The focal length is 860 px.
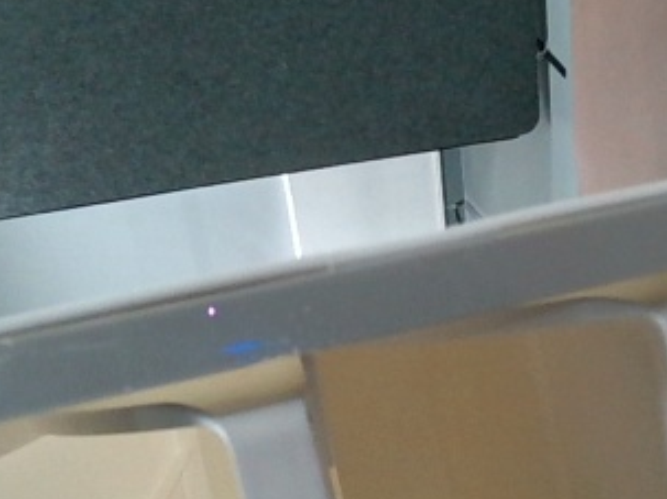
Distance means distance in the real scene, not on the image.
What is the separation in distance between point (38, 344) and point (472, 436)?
14.6cm

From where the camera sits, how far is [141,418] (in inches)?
4.75

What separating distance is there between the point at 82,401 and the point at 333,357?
0.12m

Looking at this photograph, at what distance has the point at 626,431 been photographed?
0.16 metres

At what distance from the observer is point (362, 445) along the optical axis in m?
0.23

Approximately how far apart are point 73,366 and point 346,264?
0.123ft

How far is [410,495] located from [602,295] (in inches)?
4.80

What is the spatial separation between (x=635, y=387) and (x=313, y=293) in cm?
6.8

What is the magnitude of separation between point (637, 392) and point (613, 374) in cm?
1.3

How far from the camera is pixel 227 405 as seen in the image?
0.12 m

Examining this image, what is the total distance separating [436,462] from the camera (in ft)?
0.76

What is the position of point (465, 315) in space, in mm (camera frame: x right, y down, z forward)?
(18, 9, 116)

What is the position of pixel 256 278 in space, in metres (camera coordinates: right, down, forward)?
(-0.010, 0.004, 0.114)

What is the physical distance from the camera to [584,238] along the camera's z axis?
0.385 feet

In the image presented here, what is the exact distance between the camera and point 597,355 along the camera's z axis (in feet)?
0.55

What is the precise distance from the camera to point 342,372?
0.759 feet

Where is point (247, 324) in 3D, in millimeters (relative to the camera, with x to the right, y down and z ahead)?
(-11, 10, 114)

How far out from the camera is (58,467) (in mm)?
227
